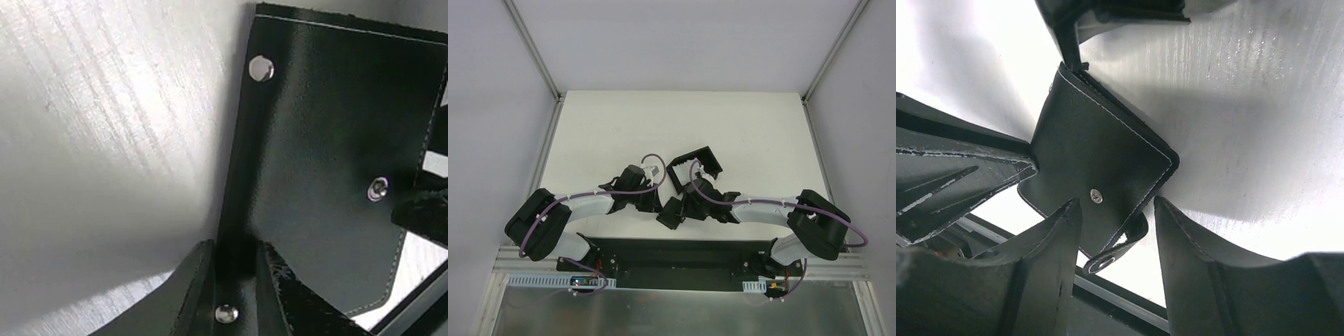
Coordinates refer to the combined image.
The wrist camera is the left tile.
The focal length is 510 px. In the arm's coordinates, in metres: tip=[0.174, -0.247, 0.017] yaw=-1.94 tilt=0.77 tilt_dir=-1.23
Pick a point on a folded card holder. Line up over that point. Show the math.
Folded card holder: pixel (340, 149)
Spot straight below the gripper: (234, 253)
Gap right in the picture ≈ 0.032 m
Gap up in the picture ≈ 0.028 m
Picture right, in the arm's axes = (cos(yaw), sin(yaw)) = (cos(-1.94), sin(-1.94)) = (-0.361, -0.933)
Picture up, in the arm's axes = (-sin(yaw), cos(yaw)) = (0.933, -0.361)
Move = gap right × picture right + gap up × picture up = 0.032 × (-0.361, -0.933) + 0.028 × (0.933, -0.361) = (0.015, -0.040) m
Goal = tip + move = (0.174, -0.247) + (0.015, -0.040) = (0.189, -0.287) m
Distance to move = √(0.015² + (-0.040)²) = 0.043 m
Lined up before the move (within 0.02 m)? 0.043 ≥ 0.02, so no
